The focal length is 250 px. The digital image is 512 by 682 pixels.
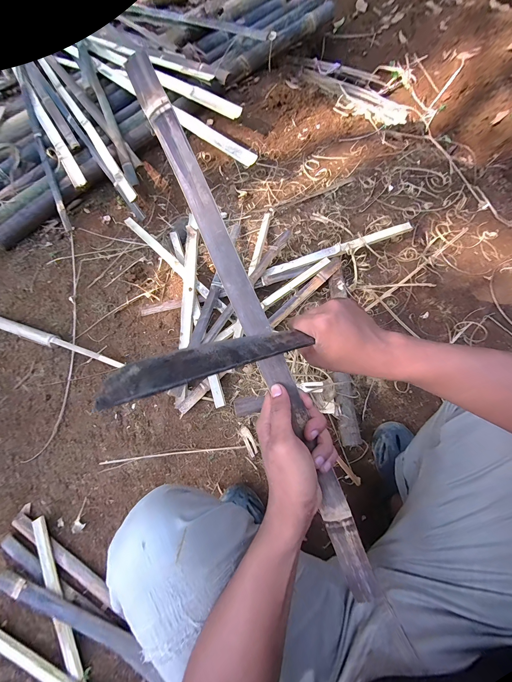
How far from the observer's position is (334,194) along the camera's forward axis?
36.98 inches

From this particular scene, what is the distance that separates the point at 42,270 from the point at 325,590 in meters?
1.195

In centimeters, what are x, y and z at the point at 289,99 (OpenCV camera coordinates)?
(14.8, -107.6, 112.0)

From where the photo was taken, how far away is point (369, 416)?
0.677m

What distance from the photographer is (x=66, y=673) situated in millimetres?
519

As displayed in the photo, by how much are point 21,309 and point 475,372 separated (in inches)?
47.08

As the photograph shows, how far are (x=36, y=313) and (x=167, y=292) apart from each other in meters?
0.451

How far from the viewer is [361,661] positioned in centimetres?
30.2

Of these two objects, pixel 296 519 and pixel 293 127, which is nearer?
pixel 296 519

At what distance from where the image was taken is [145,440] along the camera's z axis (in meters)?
0.696

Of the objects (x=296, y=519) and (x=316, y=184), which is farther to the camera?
(x=316, y=184)

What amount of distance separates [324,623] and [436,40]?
2.343 meters

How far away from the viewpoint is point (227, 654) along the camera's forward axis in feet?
0.704

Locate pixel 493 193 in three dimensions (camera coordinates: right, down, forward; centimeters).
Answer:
(86.3, -53.7, 91.6)

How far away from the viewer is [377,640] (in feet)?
0.999

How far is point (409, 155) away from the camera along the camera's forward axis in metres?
1.008

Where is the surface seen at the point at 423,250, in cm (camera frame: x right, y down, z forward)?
(54.6, -29.4, 82.1)

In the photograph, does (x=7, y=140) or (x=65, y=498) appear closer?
(x=65, y=498)

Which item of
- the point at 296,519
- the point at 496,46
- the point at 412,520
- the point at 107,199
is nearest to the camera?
the point at 296,519

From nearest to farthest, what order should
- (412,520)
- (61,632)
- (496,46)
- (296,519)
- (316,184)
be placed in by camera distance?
(296,519) → (412,520) → (61,632) → (316,184) → (496,46)

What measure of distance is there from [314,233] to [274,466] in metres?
0.868

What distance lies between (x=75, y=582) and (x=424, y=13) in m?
2.845

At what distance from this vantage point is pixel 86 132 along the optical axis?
3.299 feet
